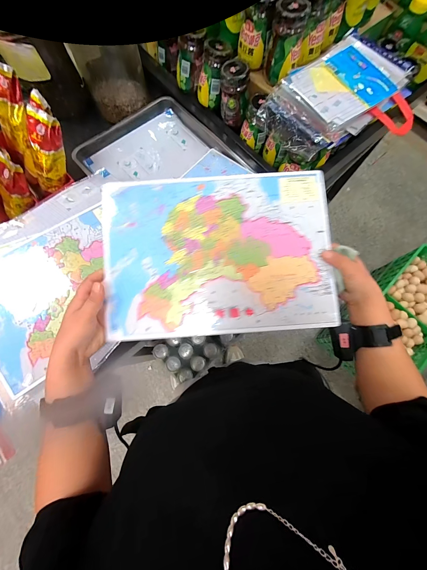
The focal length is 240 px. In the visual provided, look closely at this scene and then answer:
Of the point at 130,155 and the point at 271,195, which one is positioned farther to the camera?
the point at 130,155

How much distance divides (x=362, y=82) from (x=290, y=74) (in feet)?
0.599

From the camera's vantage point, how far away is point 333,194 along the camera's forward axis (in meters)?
1.332

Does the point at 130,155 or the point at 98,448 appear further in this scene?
the point at 130,155

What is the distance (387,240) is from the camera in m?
1.476

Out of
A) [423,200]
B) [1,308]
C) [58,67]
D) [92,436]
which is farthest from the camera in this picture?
[423,200]

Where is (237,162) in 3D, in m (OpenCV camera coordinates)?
(0.074, -0.370, 0.717)

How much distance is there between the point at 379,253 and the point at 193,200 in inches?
62.98

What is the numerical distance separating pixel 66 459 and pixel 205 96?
90.6cm

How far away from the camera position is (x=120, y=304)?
38.1 centimetres

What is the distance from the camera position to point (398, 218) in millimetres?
1596

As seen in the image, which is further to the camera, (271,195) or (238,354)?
(238,354)

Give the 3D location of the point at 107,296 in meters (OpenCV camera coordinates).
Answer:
(-0.171, 0.019, 0.382)

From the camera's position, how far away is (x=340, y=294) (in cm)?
41.8

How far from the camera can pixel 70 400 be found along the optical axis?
1.073 ft

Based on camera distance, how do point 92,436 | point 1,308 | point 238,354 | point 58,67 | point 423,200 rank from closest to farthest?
point 92,436
point 1,308
point 58,67
point 238,354
point 423,200

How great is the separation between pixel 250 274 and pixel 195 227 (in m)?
0.121

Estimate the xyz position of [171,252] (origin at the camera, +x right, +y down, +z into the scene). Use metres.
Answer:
(-0.071, -0.054, 0.392)

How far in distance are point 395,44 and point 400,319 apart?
101.3cm

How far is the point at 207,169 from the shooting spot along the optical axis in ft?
2.356

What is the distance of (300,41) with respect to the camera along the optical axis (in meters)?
0.575

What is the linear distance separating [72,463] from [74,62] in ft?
2.994

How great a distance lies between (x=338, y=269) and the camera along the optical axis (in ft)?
1.265
